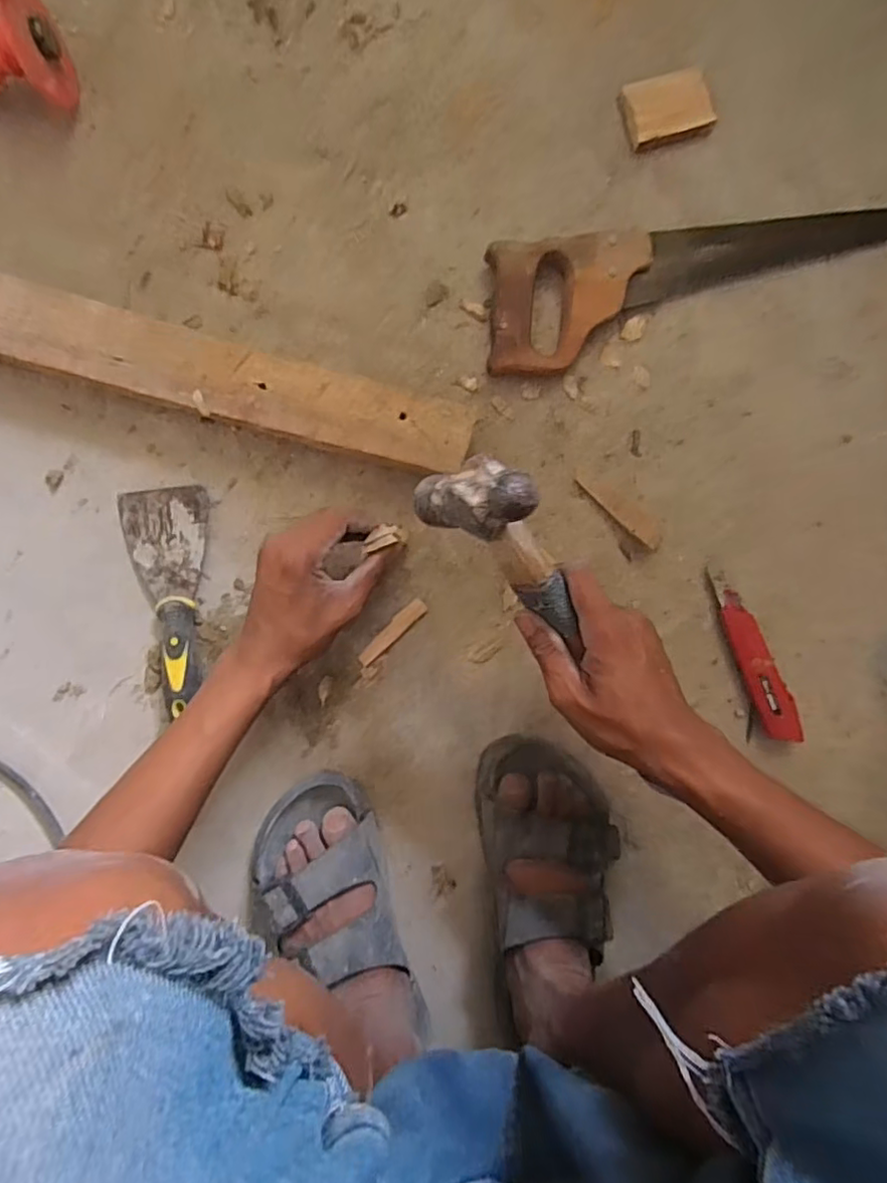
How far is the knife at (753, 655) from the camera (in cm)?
54.6
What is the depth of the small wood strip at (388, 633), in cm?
52.2
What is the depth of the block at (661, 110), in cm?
52.1
